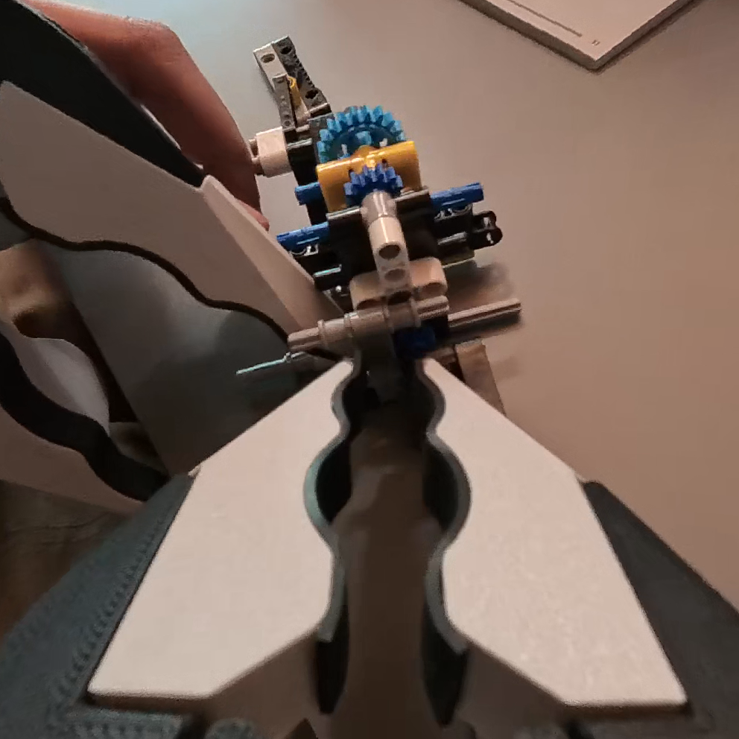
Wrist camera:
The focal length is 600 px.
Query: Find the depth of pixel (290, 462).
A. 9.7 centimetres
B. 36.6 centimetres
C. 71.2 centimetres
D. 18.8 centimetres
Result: A.
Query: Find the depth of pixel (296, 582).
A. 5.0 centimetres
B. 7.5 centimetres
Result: B.
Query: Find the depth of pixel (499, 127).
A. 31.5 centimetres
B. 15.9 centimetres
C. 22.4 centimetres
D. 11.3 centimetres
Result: C.
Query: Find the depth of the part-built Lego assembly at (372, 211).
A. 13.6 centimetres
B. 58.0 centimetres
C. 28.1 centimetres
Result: A.
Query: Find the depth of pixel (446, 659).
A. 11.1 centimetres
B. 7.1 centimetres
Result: B.
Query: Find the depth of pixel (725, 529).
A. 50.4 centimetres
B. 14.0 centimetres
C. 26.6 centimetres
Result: B.
